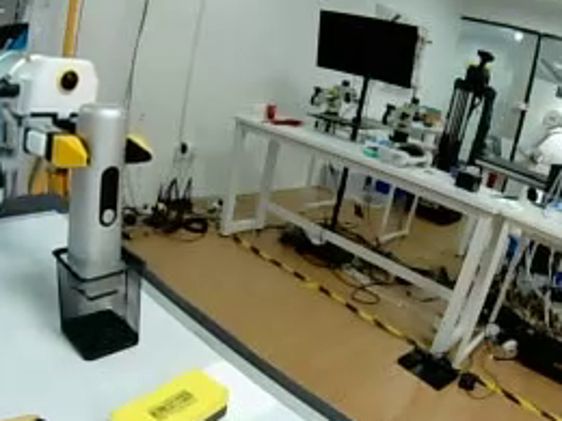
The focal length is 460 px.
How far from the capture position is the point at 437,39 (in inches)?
201.33

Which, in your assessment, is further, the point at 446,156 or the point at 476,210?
the point at 446,156

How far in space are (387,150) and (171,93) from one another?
153.4 centimetres

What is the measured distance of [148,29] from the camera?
254.6 centimetres

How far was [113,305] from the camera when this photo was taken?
0.429 meters

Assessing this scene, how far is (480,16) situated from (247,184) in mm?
4014

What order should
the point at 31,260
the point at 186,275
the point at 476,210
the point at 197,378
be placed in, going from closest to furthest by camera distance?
the point at 197,378 < the point at 31,260 < the point at 476,210 < the point at 186,275

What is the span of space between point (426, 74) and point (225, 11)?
10.172ft

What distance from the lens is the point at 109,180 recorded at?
398 mm

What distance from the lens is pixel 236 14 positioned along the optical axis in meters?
2.991

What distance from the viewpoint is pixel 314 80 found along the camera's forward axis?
12.457ft

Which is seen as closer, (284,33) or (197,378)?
(197,378)

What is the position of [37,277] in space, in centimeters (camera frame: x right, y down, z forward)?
(-33.1, 8.7, 55.1)

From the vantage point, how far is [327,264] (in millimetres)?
2694

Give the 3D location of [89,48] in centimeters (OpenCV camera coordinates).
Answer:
(-109.1, -92.5, 231.8)

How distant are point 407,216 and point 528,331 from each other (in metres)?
1.579

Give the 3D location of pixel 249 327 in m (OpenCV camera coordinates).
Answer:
(-0.139, 0.504, 1.931)

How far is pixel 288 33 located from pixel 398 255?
1.903 meters

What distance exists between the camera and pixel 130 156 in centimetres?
42.0

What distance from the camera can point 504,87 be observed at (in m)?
5.120

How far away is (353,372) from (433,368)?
1.209 ft

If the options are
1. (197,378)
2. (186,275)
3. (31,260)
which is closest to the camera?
(197,378)
